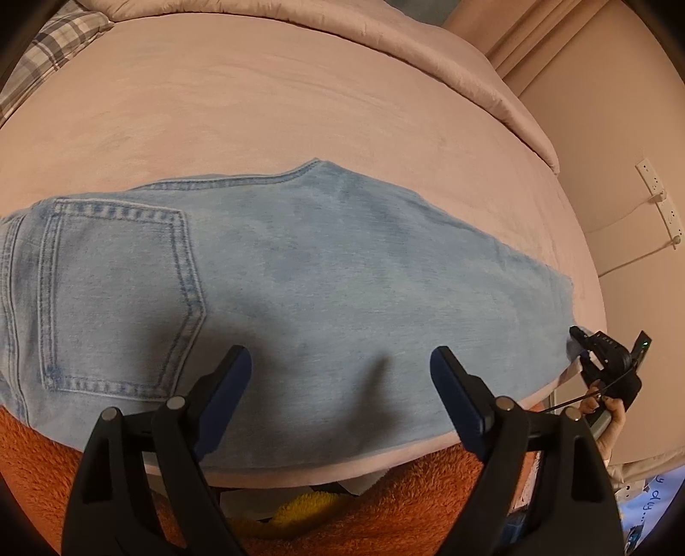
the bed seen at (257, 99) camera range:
21 centimetres
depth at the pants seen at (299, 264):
16 centimetres
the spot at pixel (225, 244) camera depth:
15 centimetres
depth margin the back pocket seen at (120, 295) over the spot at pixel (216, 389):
3 centimetres
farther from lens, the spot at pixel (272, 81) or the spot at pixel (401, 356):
the spot at pixel (272, 81)
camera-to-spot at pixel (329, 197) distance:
19 centimetres
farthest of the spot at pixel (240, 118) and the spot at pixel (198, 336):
the spot at pixel (240, 118)
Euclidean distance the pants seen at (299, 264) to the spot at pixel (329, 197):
6 centimetres
